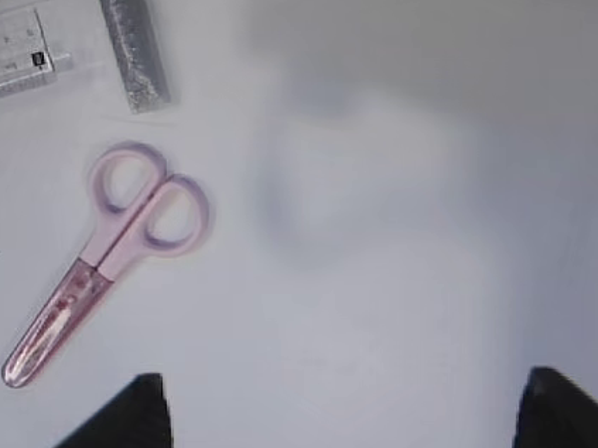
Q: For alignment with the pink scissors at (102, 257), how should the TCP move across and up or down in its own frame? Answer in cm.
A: It's 9.9 centimetres left and 5.6 centimetres down.
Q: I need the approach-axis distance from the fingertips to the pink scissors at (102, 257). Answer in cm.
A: Estimated 17.3 centimetres.
